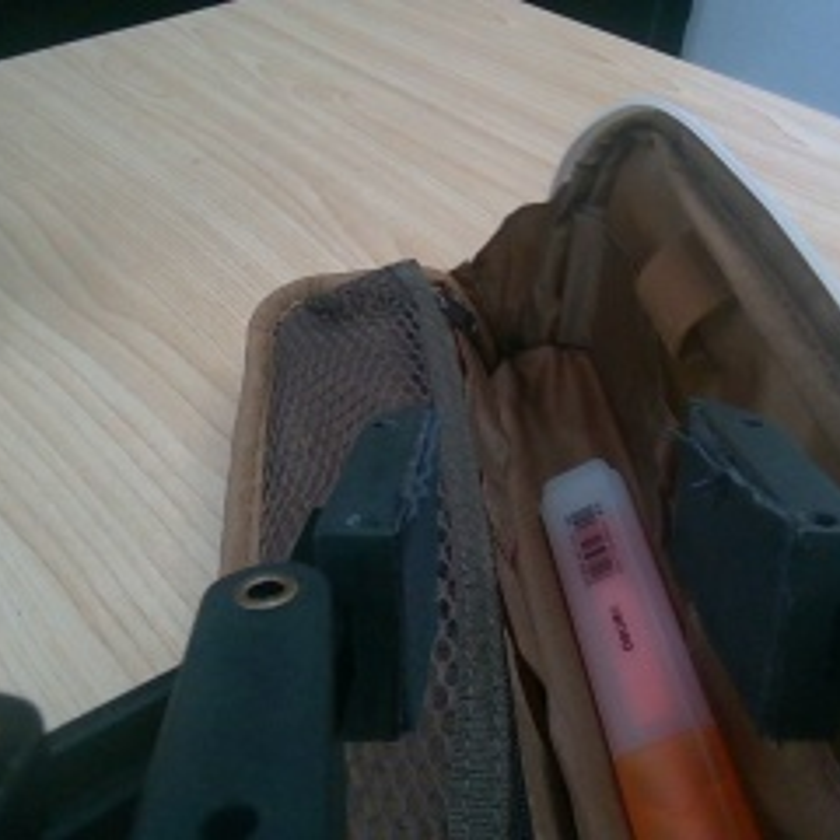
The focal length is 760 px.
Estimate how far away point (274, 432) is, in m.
0.193
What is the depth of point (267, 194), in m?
0.352
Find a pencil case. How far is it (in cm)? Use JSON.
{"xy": [579, 351], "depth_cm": 25.3}
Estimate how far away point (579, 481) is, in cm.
21.5
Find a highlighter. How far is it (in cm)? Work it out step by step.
Location: (628, 628)
Edge pixels: (588, 675), (680, 641)
Size in pixels = √((680 − 588)² + (675 − 641)²) = 98 px
Real size ≈ 2.3 cm
Depth = focal length × real size ÷ size in pixels = 760 × 2.3 ÷ 98 = 17.8 cm
